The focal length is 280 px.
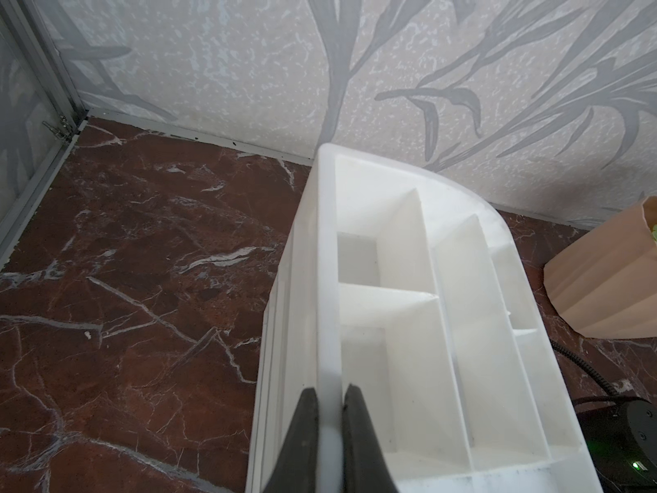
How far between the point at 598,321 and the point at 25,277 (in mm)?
801

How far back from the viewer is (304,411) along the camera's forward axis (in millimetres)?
81

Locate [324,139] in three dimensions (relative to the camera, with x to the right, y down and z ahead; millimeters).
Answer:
(-7, -181, 499)

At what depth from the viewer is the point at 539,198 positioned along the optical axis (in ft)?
2.093

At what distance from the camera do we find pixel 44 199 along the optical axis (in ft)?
1.120

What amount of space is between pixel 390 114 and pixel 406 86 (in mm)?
47

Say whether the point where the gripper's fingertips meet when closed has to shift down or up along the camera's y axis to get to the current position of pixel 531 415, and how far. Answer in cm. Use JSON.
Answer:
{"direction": "down", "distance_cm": 4.5}

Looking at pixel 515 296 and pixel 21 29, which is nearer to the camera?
pixel 515 296

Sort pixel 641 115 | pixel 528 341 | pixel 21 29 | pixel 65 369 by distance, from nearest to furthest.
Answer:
1. pixel 528 341
2. pixel 65 369
3. pixel 21 29
4. pixel 641 115

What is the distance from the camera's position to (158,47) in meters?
0.371

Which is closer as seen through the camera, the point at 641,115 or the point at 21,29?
the point at 21,29

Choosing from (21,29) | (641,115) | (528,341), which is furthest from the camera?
(641,115)

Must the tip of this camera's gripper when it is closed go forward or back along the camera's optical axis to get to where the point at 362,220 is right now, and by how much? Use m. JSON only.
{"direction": "forward", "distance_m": 0.116}

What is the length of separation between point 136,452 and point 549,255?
0.755m

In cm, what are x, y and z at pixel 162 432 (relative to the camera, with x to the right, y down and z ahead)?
(-16.5, 17.4, 27.8)

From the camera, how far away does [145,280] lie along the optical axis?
0.334 metres

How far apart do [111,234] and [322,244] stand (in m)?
0.352

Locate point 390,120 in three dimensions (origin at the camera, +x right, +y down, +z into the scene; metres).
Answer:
(0.106, -0.201, 0.470)

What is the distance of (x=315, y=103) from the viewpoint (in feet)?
1.451

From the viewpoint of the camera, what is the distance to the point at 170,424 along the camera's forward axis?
11.14 inches

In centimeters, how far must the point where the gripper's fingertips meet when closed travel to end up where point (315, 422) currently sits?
1.6

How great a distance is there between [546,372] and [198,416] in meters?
0.316

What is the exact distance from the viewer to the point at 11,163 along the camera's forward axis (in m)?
0.364

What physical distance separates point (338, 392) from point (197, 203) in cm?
37.8

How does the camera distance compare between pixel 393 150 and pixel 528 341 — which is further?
pixel 393 150

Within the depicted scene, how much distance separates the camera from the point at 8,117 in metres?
0.350

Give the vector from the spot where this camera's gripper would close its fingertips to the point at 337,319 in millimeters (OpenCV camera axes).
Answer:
(2, -25, 6)
